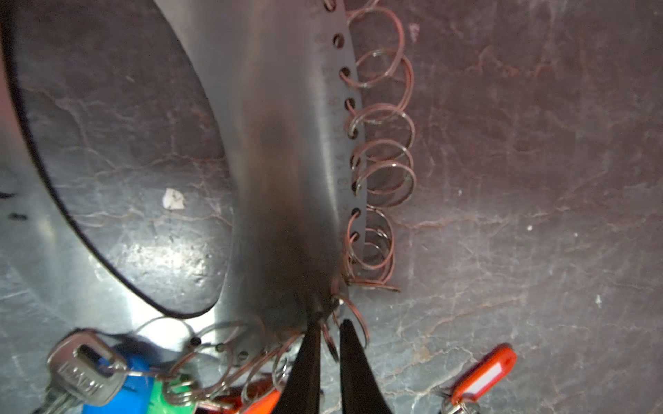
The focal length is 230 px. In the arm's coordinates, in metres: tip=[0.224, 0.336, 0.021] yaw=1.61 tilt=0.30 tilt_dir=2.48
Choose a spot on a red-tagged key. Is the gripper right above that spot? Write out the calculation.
Red-tagged key: at (496, 365)
Spot straight below the gripper: (321, 319)
Offset right in the image ~ 0.107 m
Offset up in the image ~ -0.052 m
Image right, in the arm's axes = (cos(yaw), sin(yaw)) = (cos(1.61), sin(1.61)) = (-0.039, 0.999)
Image up, in the arm's axes = (-sin(yaw), cos(yaw)) = (-0.999, -0.039)
Move = offset right * image right + offset up * image up = 0.107 * (-0.039, 0.999) + (-0.052) * (-0.999, -0.039) = (0.048, 0.109) m
Target = tip + move = (0.224, 0.336) + (0.048, 0.109) = (0.272, 0.445) m
Length of the move = sqrt(0.048**2 + 0.109**2) = 0.119 m
Lined up (within 0.02 m)? 0.119 >= 0.02, so no
